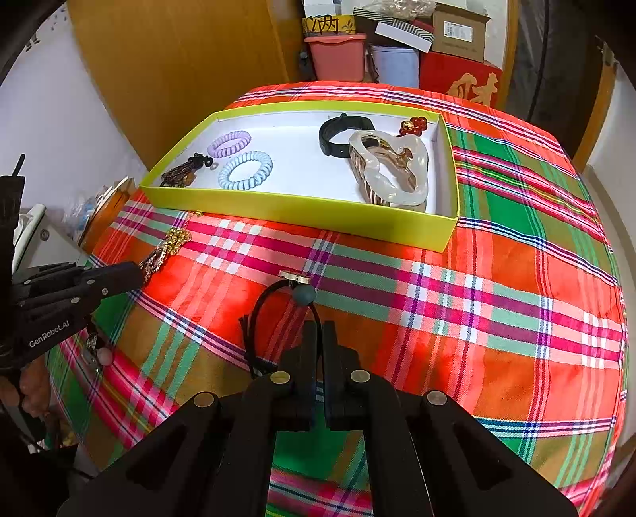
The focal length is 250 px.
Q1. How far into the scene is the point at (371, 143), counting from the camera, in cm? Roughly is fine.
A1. 18 centimetres

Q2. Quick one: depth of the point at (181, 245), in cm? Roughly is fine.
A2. 18 centimetres

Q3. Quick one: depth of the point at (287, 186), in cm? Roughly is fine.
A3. 19 centimetres

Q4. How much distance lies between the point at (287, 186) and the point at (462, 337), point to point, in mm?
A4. 169 millimetres

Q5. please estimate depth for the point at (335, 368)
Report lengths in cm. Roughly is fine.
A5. 8 centimetres

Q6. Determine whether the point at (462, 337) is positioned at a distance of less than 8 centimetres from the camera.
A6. no

